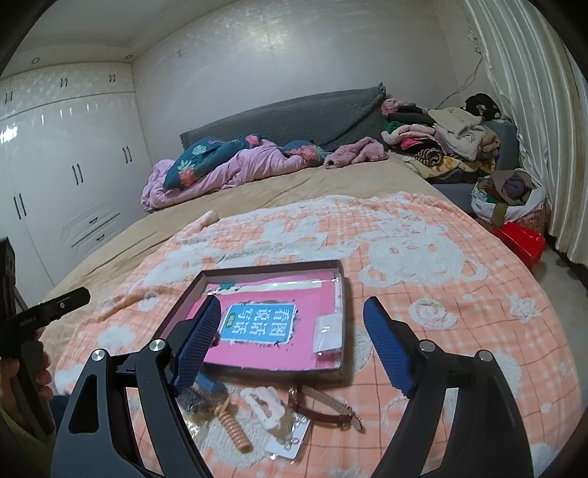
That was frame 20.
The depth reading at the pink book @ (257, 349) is 30.4 centimeters.
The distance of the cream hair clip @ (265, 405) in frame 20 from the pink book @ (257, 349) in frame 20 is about 10.5 centimeters.
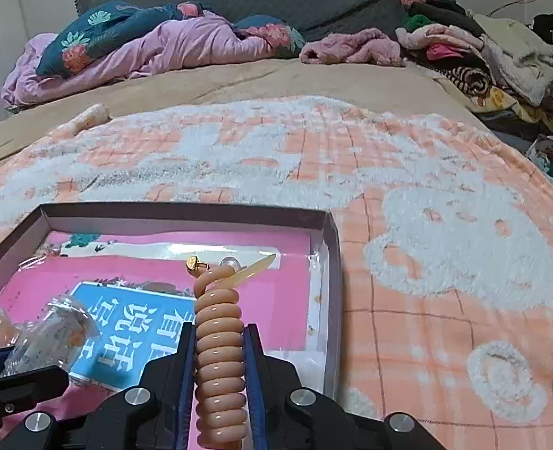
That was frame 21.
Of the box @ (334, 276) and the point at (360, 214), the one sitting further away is the point at (360, 214).
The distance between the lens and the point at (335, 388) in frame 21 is 14.1 centimeters.
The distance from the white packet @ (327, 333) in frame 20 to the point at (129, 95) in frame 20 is 348.8 centimeters.
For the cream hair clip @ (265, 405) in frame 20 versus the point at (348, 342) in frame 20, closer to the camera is the cream hair clip @ (265, 405) in frame 20.
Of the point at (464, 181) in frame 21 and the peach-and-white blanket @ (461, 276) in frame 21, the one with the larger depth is the point at (464, 181) in frame 21.
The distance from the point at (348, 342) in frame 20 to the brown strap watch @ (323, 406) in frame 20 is 9.9 centimeters.
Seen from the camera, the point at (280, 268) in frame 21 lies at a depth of 26.1 centimeters.
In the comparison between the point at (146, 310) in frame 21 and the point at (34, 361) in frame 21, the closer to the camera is the point at (34, 361) in frame 21.
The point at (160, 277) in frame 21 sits 24.9 centimeters from the camera.
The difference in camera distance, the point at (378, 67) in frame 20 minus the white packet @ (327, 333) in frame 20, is 128.8 centimeters.
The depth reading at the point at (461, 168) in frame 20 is 119.6 centimeters.
